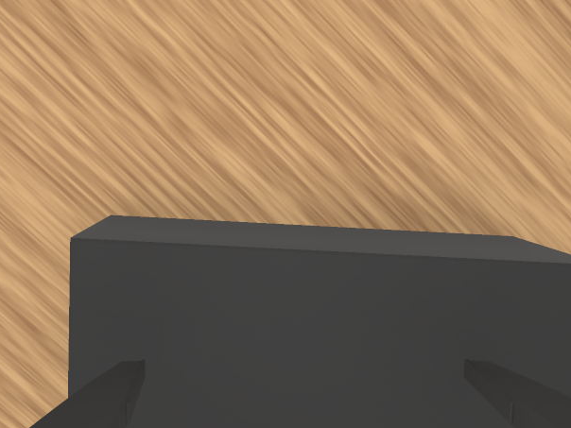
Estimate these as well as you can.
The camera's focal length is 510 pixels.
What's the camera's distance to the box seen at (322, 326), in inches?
About 6.2 inches

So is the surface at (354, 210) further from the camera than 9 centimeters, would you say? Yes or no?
Yes

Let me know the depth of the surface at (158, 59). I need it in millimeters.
About 191 millimeters

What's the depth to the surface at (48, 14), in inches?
About 7.3 inches

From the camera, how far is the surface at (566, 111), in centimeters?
About 21.1 centimeters

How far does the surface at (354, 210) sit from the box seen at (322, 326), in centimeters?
About 6.4 centimeters

